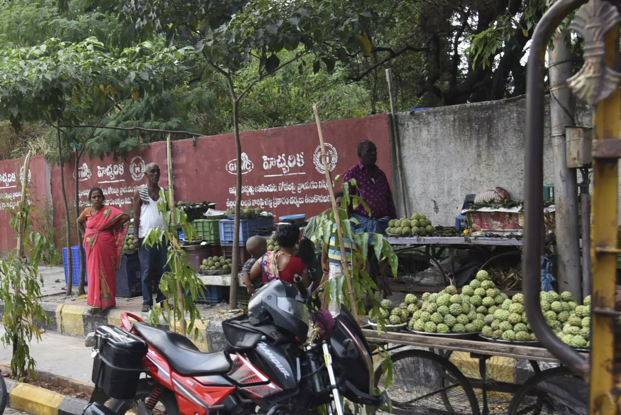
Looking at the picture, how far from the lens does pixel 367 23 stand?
339 inches

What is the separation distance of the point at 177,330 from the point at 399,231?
9.88 feet

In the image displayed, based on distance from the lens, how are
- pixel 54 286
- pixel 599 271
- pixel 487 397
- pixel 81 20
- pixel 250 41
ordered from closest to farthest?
pixel 599 271
pixel 487 397
pixel 250 41
pixel 54 286
pixel 81 20

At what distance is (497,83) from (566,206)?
6.48 m

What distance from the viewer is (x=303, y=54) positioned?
349 inches

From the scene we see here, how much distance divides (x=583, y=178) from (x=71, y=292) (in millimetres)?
6727

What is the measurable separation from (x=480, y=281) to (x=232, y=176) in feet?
22.5

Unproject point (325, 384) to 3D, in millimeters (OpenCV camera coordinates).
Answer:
(70, 861, 3964)

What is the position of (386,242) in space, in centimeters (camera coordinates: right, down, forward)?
(42, 20, 463)

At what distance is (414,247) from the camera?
361 inches

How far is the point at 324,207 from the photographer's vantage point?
413 inches

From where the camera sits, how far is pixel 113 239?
31.1 feet

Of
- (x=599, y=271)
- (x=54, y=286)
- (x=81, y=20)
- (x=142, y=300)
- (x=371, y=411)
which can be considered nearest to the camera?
(x=599, y=271)

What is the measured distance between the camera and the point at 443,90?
14.3 meters

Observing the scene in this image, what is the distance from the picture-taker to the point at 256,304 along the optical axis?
13.5 ft

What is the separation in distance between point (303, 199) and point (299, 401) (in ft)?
22.4

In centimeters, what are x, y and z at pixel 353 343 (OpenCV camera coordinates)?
(20, 66, 401)

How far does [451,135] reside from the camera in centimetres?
973

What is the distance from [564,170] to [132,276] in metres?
5.82

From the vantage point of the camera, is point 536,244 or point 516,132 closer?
point 536,244

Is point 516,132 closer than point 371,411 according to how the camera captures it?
No

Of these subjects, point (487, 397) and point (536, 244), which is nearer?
point (536, 244)

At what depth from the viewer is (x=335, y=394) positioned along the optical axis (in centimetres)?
389
